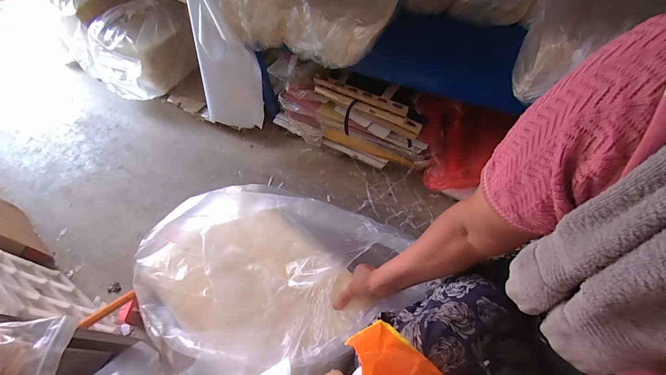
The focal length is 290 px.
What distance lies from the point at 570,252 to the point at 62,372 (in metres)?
1.091

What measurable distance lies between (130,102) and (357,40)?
4.200 ft

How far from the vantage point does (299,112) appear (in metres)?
1.092

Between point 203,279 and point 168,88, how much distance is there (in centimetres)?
122.5

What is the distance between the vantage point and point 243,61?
91.5cm

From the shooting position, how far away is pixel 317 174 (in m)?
1.117

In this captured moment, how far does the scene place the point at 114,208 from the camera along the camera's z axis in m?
1.126

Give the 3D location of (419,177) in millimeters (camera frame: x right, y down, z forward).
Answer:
(321, -36, 1080)

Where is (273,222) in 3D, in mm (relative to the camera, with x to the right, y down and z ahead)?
(-137, 80, 669)

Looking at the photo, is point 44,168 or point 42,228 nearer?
point 42,228

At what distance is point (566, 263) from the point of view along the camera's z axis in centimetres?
20.8

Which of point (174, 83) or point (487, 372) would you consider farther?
point (174, 83)

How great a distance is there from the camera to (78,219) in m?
1.102

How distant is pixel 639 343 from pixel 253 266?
0.608m

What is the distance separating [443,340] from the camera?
1.222 feet

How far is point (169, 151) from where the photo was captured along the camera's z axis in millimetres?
1239

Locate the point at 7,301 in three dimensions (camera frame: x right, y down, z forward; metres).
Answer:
(-0.661, 0.232, 0.593)

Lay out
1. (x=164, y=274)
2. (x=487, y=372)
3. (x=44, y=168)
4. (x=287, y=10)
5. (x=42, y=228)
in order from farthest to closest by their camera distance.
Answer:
(x=44, y=168) → (x=42, y=228) → (x=287, y=10) → (x=164, y=274) → (x=487, y=372)

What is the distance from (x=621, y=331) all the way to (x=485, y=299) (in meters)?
0.218

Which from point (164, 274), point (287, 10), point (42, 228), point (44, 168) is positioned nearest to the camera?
point (164, 274)

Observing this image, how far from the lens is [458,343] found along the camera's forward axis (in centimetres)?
37.0

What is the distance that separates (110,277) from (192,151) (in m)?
0.537

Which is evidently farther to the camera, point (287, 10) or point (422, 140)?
point (422, 140)
